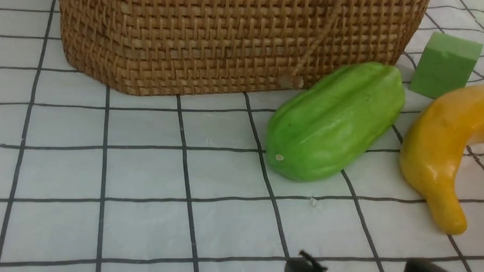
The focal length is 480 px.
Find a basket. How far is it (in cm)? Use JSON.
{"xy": [167, 36], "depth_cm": 29.8}
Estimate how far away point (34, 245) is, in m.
0.237
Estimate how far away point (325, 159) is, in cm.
26.5
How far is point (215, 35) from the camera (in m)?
0.303
